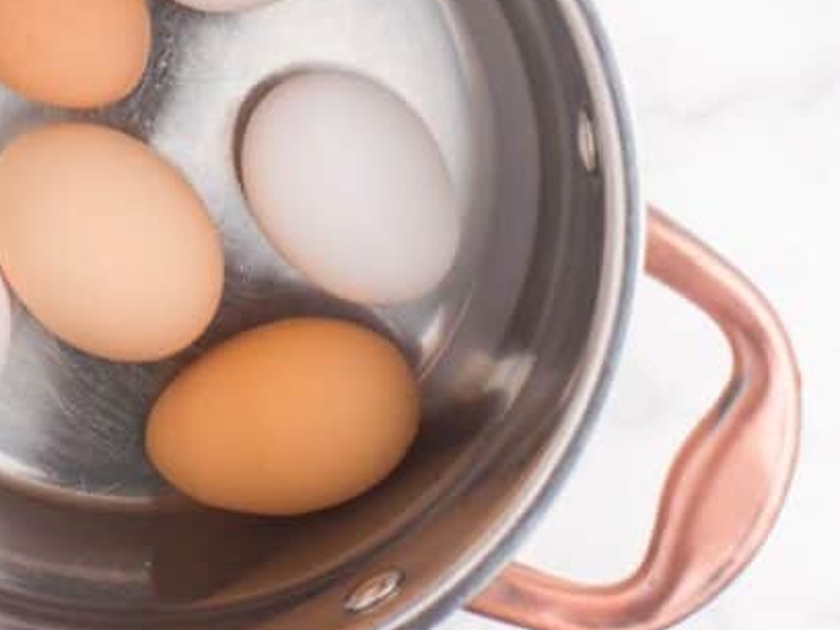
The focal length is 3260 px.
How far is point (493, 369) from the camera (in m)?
0.69
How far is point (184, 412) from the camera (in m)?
0.68
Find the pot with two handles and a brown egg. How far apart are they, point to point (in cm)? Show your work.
Pot with two handles: pixel (64, 427), depth ≈ 71.1 cm
Brown egg: pixel (287, 416), depth ≈ 67.2 cm
Gap across the image ≈ 4.7 cm
Depth gap = 71.1 - 67.2 = 3.9 cm
Distance = sqrt(gap across the image^2 + depth gap^2) = sqrt(4.7^2 + 3.9^2) = 6.1 cm
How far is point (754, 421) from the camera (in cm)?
64.6
